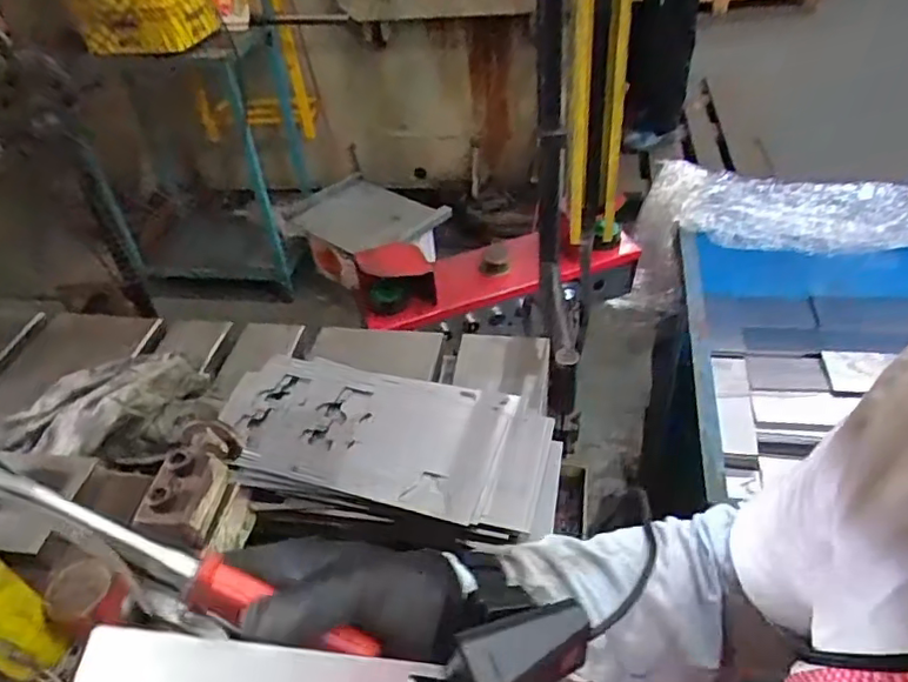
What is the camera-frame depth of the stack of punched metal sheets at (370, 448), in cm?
62.2
